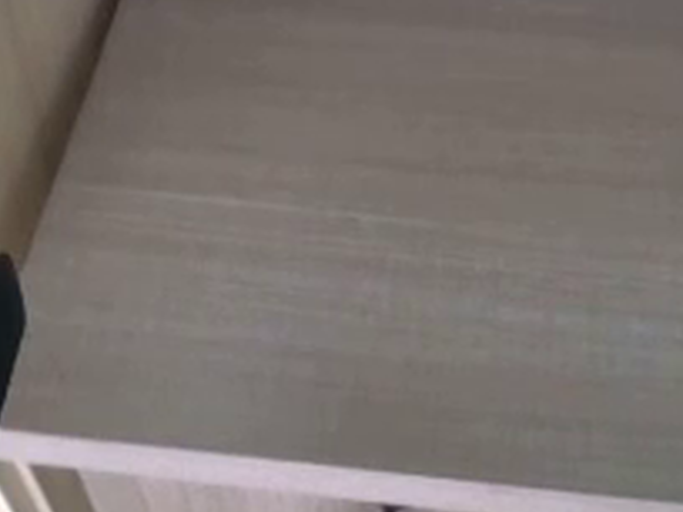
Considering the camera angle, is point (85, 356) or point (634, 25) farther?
point (634, 25)

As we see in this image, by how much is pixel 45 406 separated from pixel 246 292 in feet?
0.312

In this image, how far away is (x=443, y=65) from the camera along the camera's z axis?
56.3cm

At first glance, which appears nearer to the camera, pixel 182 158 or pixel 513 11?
pixel 182 158

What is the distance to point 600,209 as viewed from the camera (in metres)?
0.508

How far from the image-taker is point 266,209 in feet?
1.653

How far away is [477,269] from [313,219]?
76 mm

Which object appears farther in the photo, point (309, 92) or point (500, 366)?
point (309, 92)

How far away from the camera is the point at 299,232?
0.496 m

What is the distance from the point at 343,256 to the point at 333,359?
54mm

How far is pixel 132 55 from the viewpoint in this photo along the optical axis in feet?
1.848

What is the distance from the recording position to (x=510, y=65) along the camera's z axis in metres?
0.564

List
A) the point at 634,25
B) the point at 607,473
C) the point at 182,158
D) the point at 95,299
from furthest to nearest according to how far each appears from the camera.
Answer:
the point at 634,25, the point at 182,158, the point at 95,299, the point at 607,473

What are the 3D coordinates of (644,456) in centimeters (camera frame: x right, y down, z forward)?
(11.6, 7.8, 42.9)

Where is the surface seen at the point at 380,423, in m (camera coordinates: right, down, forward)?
(0.014, 0.066, 0.436)

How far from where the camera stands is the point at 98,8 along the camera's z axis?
1.923ft

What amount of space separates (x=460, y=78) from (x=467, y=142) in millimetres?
43

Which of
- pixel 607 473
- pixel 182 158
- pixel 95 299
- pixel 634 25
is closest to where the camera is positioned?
pixel 607 473

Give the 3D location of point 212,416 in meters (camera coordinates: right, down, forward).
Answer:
(-0.051, 0.064, 0.436)

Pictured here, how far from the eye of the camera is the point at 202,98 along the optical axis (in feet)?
1.791

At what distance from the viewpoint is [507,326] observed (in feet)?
1.529

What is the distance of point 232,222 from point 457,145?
0.372 feet

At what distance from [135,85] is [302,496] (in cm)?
22.1
